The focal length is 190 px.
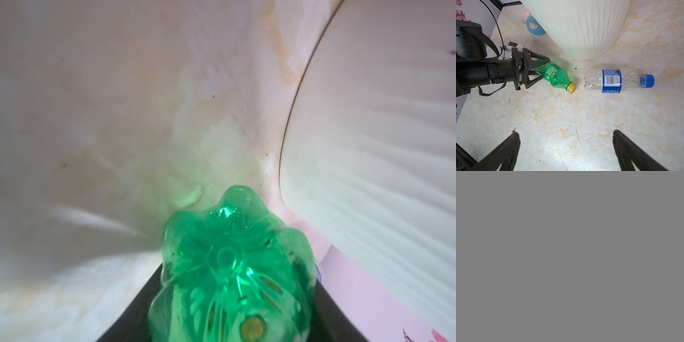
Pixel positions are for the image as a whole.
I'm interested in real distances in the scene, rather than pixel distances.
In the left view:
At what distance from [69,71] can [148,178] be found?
0.139ft

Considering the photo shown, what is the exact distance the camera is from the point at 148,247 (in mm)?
98

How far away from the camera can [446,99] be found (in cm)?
7.6

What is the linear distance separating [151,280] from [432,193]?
4.76 inches

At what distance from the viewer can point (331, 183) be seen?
0.118 meters

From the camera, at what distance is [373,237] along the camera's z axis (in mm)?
110

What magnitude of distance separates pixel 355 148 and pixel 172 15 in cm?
10.3

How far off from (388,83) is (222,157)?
8.8 cm

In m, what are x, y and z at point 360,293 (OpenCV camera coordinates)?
(0.417, 0.361, 0.613)

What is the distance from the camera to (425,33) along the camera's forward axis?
0.270 feet

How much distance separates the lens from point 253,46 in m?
0.086

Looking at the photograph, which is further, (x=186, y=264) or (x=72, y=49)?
(x=186, y=264)

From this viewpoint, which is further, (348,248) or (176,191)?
(348,248)

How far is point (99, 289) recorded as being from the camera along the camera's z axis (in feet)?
0.296

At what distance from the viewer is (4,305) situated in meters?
0.067

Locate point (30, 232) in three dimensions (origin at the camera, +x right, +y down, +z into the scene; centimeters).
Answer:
(-6.3, 1.8, 6.2)

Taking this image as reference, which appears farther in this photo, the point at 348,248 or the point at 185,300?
the point at 348,248
